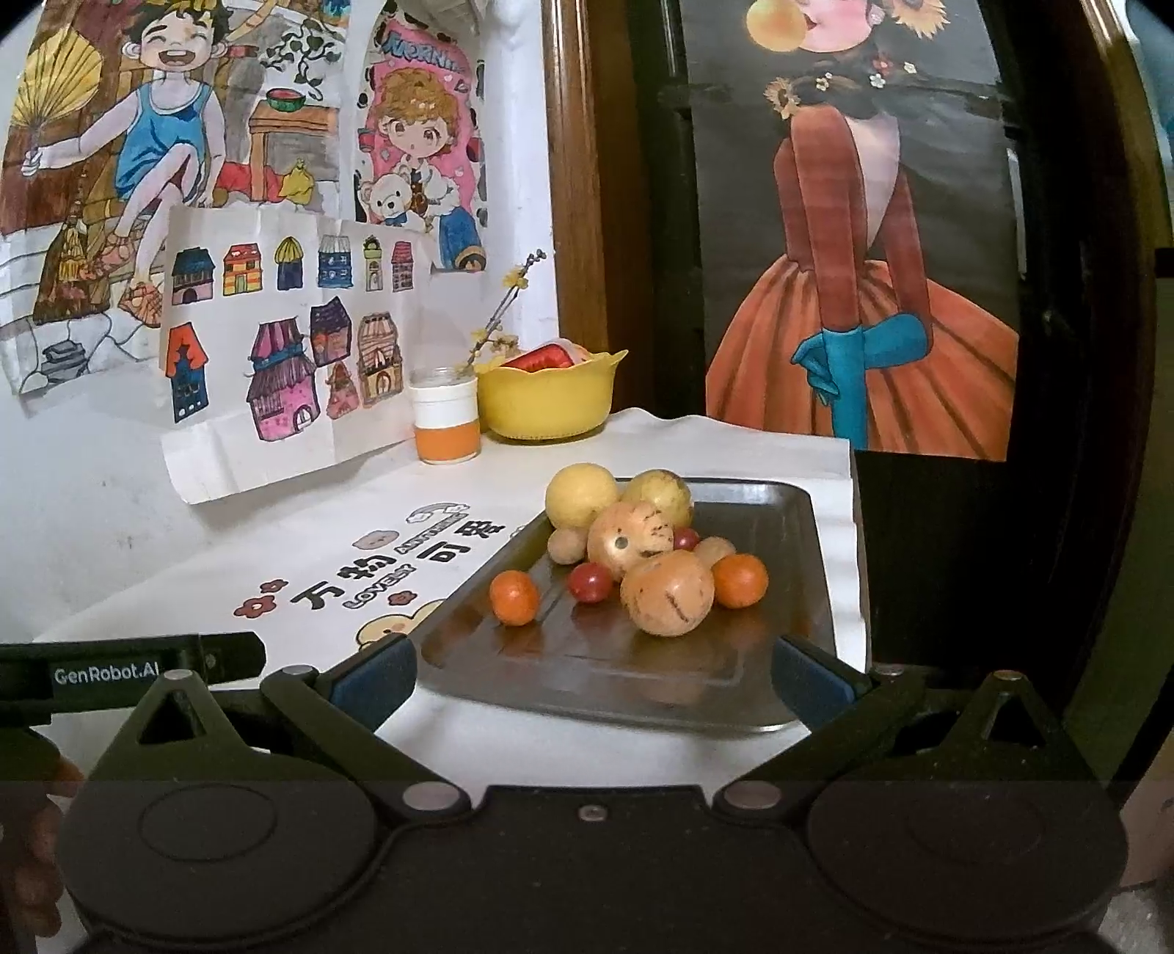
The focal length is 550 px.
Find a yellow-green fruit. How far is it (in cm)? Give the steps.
Location: (580, 492)
Endpoints: (550, 520), (605, 469)
Apparent span = sqrt((605 - 550)**2 + (520 - 469)**2) = 75 px
True span ~ 5.3 cm
Depth = focal length * true span / apparent span = 550 * 5.3 / 75 = 38.9 cm
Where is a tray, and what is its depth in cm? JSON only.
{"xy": [580, 660], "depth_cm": 25.9}
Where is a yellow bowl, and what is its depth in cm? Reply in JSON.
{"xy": [552, 402], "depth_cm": 63.4}
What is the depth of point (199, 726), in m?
0.061
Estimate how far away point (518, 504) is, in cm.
47.9
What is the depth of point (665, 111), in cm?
80.0
